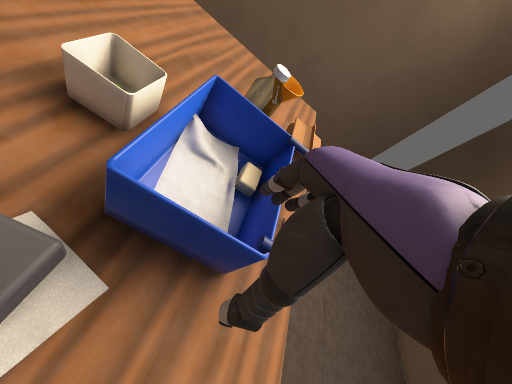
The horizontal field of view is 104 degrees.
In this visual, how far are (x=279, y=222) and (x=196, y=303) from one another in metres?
0.26

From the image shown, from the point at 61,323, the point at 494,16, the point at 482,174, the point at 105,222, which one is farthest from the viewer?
the point at 482,174

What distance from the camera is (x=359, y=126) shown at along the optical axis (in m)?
2.33

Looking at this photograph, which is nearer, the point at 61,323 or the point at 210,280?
the point at 61,323

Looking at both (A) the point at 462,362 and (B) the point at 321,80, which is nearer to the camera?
(A) the point at 462,362

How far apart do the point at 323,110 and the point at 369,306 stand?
6.665ft

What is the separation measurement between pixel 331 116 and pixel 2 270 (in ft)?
8.55

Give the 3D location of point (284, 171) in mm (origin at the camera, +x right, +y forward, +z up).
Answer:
(22, 157, 16)

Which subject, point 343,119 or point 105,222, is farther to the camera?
point 343,119

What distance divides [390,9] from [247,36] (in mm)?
1238

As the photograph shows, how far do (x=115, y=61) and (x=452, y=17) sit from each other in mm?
2428

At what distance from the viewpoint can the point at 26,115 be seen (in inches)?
11.79

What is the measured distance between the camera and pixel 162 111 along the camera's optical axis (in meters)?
0.45

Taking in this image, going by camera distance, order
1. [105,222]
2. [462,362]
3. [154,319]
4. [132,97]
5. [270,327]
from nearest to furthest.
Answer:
[462,362]
[154,319]
[105,222]
[132,97]
[270,327]

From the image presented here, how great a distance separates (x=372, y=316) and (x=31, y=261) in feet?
7.10

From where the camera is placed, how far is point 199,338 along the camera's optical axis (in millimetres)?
291

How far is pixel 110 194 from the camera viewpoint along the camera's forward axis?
24.5cm

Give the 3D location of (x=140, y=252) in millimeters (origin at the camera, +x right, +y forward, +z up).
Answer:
(-173, 299, -91)

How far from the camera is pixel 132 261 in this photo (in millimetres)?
289

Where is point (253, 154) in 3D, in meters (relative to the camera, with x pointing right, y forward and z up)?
(-0.006, 0.516, 0.097)

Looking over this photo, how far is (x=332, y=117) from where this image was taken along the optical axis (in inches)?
92.06

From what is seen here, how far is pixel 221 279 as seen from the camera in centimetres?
34.8

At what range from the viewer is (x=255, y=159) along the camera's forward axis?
1.725ft
